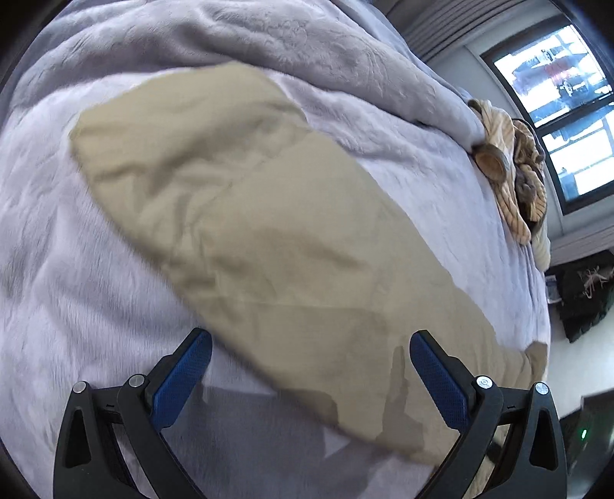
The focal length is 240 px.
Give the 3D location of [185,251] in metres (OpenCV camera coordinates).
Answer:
(-0.048, -0.004, 0.083)

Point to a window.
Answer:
(567, 96)

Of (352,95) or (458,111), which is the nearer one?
(352,95)

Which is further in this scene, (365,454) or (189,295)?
(365,454)

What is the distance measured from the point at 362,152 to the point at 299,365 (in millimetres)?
174

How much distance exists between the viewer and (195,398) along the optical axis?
79 millimetres

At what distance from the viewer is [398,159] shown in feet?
0.710

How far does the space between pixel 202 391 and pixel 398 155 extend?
25.3 cm

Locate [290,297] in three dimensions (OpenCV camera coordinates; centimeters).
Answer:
(-0.8, 1.5, 10.0)

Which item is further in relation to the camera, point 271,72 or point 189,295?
point 271,72

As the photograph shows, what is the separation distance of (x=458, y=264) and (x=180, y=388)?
27.4 cm

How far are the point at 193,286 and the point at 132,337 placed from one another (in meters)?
0.033

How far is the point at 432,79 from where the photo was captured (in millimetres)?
235

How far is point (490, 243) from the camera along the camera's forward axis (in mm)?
332

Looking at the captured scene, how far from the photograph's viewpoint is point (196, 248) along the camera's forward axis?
8.5cm

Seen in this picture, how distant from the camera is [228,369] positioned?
0.090 meters

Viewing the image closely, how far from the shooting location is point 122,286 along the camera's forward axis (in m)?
0.071

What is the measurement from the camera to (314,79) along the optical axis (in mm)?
167
